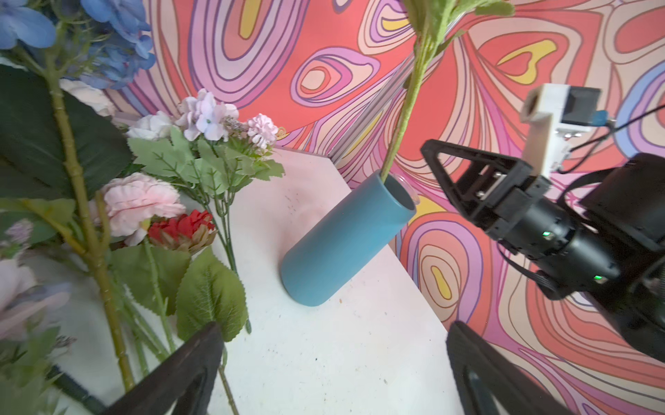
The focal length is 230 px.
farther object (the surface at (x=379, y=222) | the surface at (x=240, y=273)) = the surface at (x=240, y=273)
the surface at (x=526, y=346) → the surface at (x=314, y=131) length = 77.1 cm
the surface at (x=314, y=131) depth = 70.9 cm
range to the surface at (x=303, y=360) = 31.0 cm
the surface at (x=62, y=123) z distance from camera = 20.6 cm
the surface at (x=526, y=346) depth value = 57.1 cm
